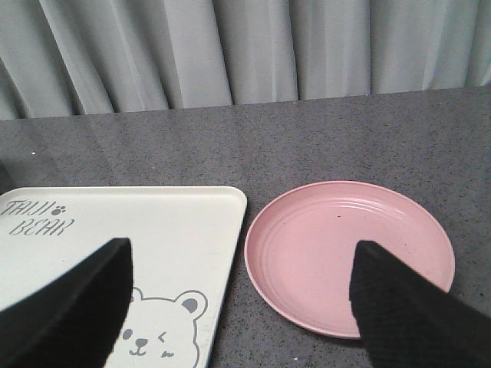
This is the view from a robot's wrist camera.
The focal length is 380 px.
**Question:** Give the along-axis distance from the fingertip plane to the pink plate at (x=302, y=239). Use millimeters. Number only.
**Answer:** 269

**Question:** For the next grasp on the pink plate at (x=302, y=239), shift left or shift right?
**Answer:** right

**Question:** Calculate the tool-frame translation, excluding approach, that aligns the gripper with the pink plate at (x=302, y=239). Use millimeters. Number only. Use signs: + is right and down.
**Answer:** 67, 152

